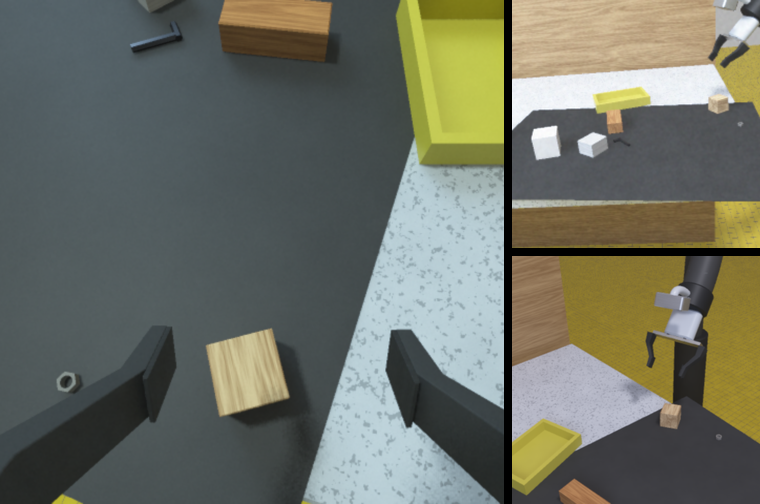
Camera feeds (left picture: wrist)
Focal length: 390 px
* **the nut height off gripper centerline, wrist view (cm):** down by 7.8
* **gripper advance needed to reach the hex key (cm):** 24.7
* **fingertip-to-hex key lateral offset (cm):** left by 9.6
